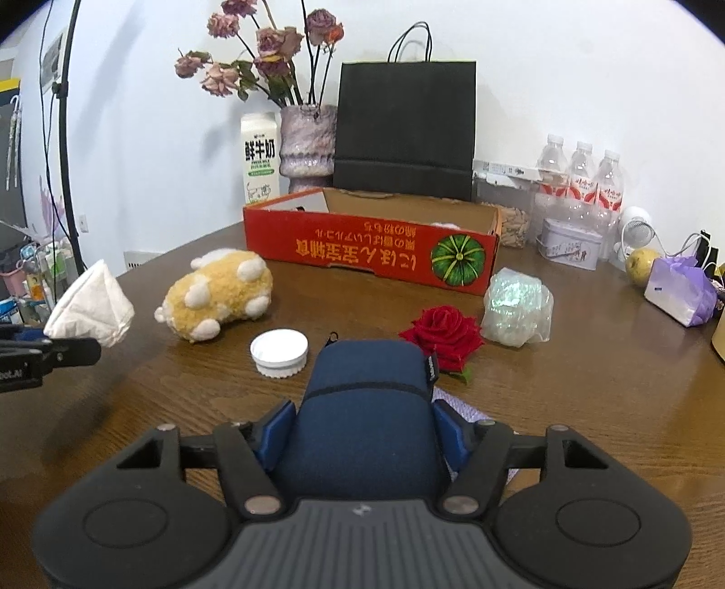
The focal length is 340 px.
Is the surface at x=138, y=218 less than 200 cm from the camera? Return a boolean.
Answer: true
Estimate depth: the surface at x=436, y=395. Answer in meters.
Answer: roughly 0.211 m
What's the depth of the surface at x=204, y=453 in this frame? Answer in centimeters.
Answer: roughly 8.2 cm
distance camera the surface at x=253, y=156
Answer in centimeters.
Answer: roughly 56.5 cm
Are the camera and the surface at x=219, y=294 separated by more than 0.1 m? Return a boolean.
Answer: true
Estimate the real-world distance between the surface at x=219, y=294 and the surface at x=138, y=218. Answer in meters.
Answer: roughly 1.060 m
